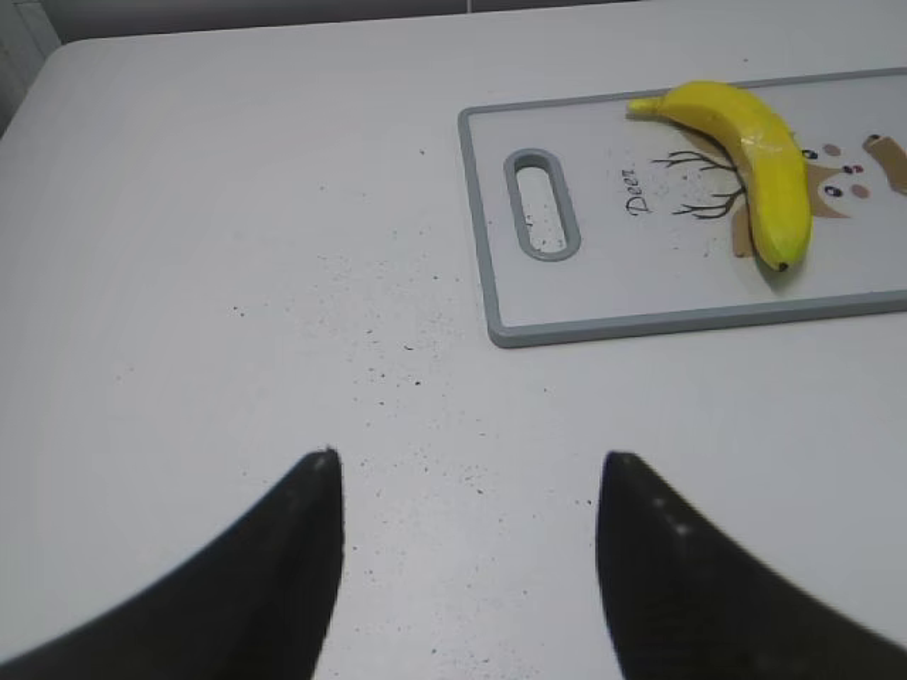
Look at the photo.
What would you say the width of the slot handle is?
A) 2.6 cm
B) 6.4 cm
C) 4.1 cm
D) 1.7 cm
C

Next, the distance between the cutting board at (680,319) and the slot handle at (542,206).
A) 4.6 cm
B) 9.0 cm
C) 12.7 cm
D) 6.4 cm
C

